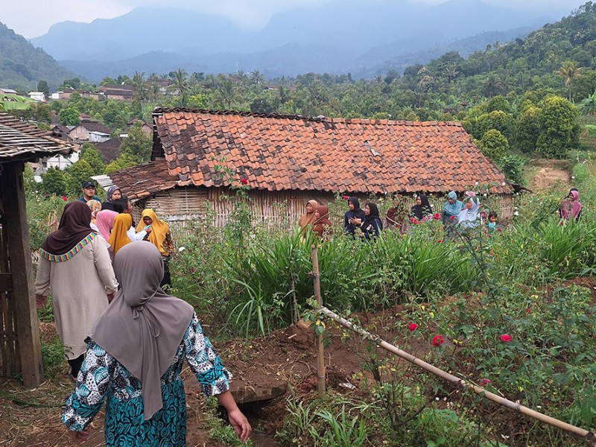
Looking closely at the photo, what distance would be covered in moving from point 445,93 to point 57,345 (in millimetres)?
64978

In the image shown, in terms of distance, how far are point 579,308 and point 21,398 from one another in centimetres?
435

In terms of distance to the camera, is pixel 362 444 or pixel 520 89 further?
pixel 520 89

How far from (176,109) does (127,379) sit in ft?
37.8

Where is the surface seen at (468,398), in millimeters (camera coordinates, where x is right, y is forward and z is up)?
(1067, 3188, -1095)

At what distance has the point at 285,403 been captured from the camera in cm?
388

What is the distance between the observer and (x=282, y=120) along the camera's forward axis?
1430 centimetres

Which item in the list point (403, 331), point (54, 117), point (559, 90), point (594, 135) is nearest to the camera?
point (403, 331)

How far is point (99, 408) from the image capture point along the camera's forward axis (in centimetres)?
226

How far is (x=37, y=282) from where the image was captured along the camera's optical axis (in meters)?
4.25

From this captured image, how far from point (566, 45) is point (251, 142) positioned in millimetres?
70389

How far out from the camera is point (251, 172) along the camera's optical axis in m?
11.9

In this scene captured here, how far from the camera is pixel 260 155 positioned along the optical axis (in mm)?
12578

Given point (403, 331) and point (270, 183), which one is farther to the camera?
point (270, 183)

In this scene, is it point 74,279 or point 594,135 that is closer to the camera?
point 74,279

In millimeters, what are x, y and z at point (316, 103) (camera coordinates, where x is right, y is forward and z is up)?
(1980, 55406, 12970)

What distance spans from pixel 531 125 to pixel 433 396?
103 ft

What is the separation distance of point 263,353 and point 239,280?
29.6 inches

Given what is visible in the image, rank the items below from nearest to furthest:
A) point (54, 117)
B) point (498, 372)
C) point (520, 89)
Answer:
point (498, 372), point (520, 89), point (54, 117)

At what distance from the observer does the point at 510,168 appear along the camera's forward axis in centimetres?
2353

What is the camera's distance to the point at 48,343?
17.3 feet

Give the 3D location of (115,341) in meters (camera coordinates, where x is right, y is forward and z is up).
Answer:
(-0.76, 2.13, -0.49)

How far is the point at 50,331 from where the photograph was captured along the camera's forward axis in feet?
18.9
